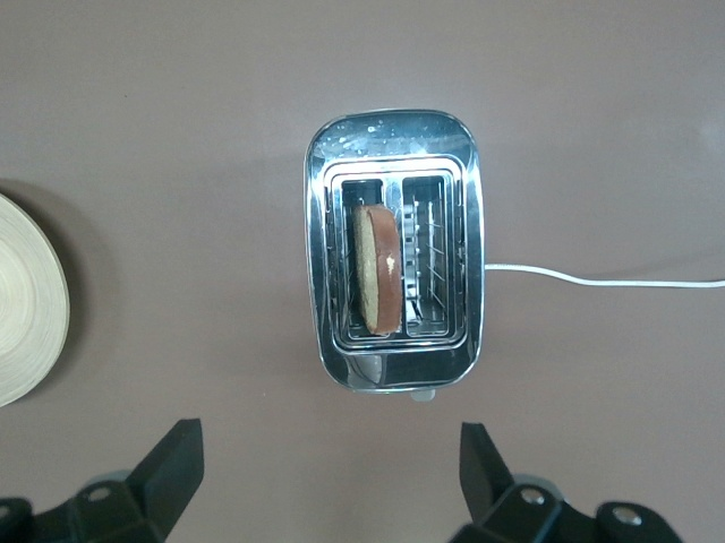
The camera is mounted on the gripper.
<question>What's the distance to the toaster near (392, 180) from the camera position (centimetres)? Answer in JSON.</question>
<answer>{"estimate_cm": 37.3}</answer>
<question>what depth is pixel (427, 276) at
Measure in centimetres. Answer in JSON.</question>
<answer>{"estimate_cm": 42.5}</answer>
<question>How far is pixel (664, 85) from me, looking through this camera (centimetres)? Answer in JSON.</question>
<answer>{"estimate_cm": 53.3}</answer>
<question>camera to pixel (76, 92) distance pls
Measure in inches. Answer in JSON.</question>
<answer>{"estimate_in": 21.2}</answer>
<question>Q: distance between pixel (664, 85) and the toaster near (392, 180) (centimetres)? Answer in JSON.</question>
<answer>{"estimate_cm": 40.8}</answer>
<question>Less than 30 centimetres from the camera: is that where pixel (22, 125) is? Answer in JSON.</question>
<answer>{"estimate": false}</answer>
